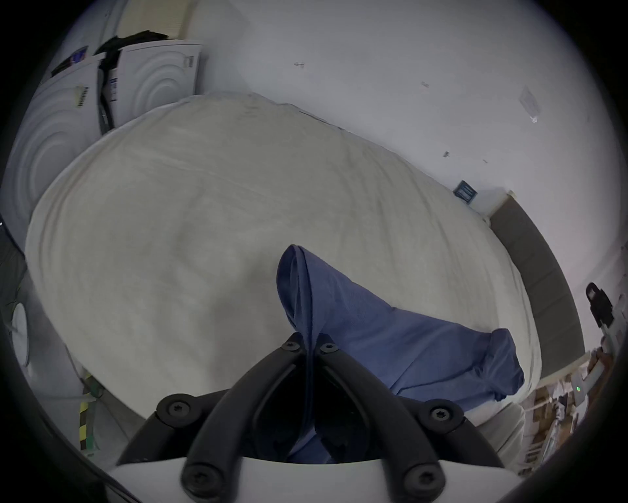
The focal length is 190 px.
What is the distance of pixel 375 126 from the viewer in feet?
2.79

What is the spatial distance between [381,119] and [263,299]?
1084mm

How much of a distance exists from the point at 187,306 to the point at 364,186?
447 mm

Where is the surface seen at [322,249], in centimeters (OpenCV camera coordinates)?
(1.3, -0.4, 28.1)

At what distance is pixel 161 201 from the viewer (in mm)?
227

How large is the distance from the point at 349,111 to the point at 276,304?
3.471 feet

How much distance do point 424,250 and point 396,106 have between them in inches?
34.56

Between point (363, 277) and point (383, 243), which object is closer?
point (363, 277)

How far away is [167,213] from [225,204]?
3.73 inches

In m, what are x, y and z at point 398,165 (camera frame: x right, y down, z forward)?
(0.388, -0.399, 0.744)

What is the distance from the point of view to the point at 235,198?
0.923ft

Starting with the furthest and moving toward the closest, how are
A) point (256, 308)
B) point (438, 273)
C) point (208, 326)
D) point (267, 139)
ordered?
point (267, 139) > point (438, 273) > point (256, 308) > point (208, 326)

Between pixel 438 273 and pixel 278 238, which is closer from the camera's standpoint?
pixel 278 238

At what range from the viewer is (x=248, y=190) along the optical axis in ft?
0.99

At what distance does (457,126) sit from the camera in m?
0.70

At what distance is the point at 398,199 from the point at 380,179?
0.309ft

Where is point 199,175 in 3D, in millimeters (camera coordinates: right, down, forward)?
(-211, -142, 283)

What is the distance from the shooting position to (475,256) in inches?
19.82

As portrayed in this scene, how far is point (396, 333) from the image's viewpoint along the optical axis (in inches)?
8.37

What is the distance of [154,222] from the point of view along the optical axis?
8.05 inches

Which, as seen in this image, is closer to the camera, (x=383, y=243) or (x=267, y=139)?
(x=383, y=243)

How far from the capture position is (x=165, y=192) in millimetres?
239

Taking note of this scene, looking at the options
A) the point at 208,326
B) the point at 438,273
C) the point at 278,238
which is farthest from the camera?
the point at 438,273
